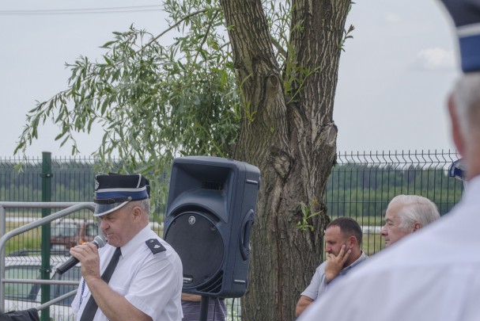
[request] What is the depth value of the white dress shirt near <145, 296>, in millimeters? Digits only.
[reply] 4260
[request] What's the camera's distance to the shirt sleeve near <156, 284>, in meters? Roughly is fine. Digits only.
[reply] 4.30
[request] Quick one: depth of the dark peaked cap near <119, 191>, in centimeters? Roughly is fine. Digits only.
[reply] 443
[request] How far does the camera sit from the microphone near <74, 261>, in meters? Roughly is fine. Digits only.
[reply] 4.42
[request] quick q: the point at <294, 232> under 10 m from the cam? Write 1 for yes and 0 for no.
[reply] 1
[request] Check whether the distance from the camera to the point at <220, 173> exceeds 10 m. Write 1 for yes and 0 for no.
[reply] 0
